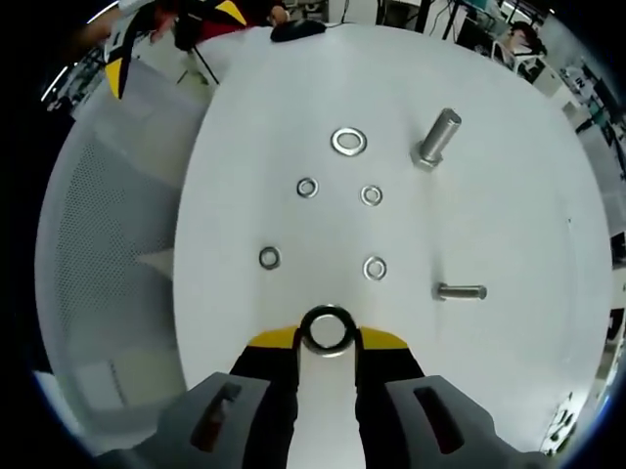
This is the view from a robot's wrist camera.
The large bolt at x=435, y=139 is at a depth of 5.5 in.
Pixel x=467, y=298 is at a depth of 4.3 in.
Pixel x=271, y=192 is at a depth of 7.1 in.
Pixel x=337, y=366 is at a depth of 5.7 in.
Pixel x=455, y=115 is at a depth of 4.5 in.
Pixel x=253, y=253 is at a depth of 6.6 in.
